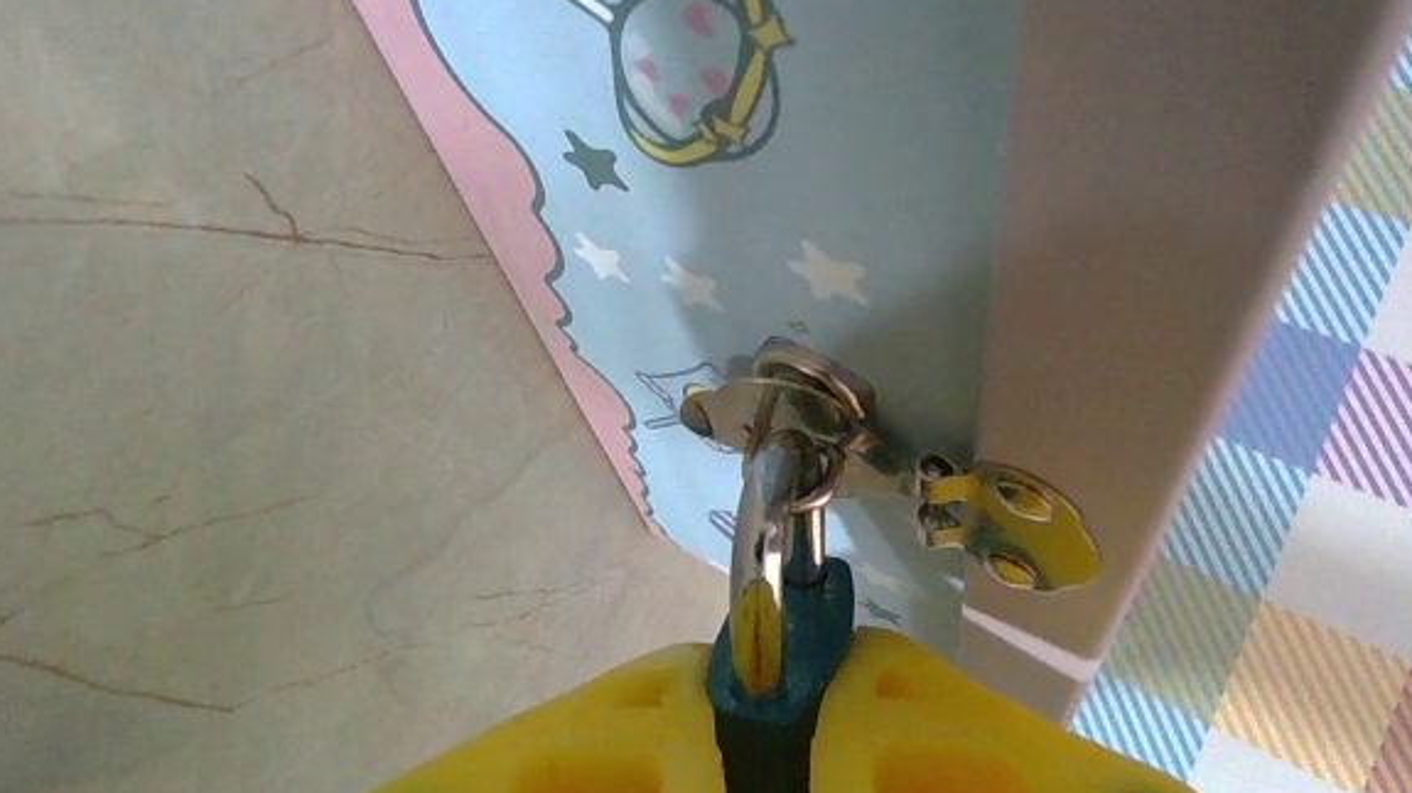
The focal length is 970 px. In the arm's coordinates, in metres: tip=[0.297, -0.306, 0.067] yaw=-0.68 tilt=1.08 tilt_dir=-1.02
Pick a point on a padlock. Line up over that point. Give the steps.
Padlock: at (809, 637)
Where the gripper would land: (396, 502)
Error right in the picture: about 0.001 m
Error up in the picture: about 0.013 m (as if seen from straight overhead; perspective puts the point's pixel below the landing spot)
Picture right, in the arm's axes = (cos(yaw), sin(yaw)) = (cos(-0.68), sin(-0.68)) = (0.778, -0.629)
Picture up, in the arm's axes = (-sin(yaw), cos(yaw)) = (0.629, 0.778)
Move = error right * picture right + error up * picture up = 0.001 * (0.778, -0.629) + 0.013 * (0.629, 0.778) = (0.009, 0.009) m
Target = tip + move = (0.297, -0.306) + (0.009, 0.009) = (0.306, -0.297) m
Distance to move = sqrt(0.009^2 + 0.009^2) = 0.013 m
Lined up before moving (within 0.02 m)? 0.013 < 0.02, so yes
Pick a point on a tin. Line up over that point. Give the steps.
Tin: at (796, 109)
Where the gripper would land: (396, 502)
Error right in the picture: about 0.011 m
Error up in the picture: about 0.056 m
Picture right, in the arm's axes = (cos(yaw), sin(yaw)) = (cos(-0.68), sin(-0.68)) = (0.778, -0.629)
Picture up, in the arm's axes = (-sin(yaw), cos(yaw)) = (0.629, 0.778)
Move = error right * picture right + error up * picture up = 0.011 * (0.778, -0.629) + 0.056 * (0.629, 0.778) = (0.044, 0.037) m
Target = tip + move = (0.297, -0.306) + (0.044, 0.037) = (0.341, -0.269) m
Distance to move = sqrt(0.044^2 + 0.037^2) = 0.057 m
Lined up before moving (within 0.02 m)? 0.057 >= 0.02, so no
